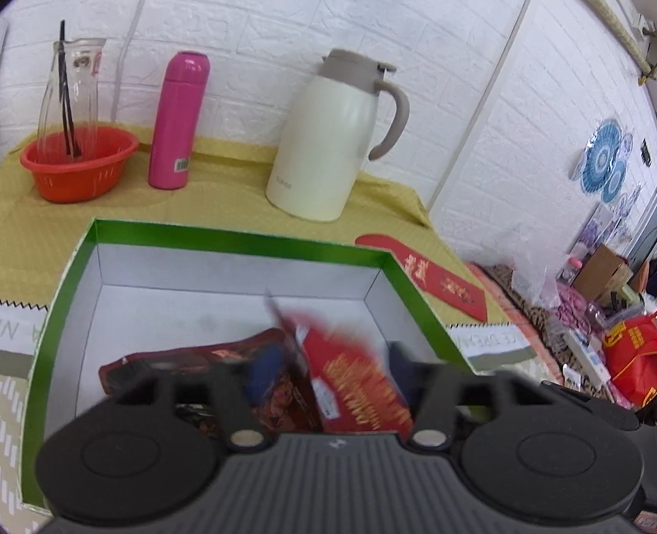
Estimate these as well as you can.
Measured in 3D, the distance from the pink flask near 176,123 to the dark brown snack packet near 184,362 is 33 cm.
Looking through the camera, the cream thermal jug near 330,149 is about 42 cm away.
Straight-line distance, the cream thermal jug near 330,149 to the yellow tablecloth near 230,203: 17 cm.
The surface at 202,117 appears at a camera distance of 44 cm.
